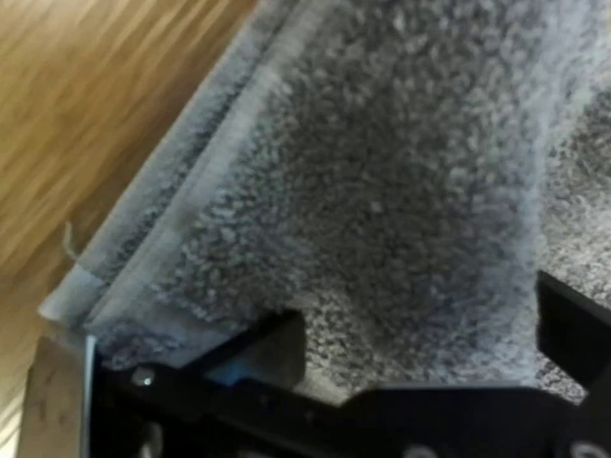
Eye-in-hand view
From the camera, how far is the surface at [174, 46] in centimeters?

11.1

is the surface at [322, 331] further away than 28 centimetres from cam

no

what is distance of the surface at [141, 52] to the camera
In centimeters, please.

11.0

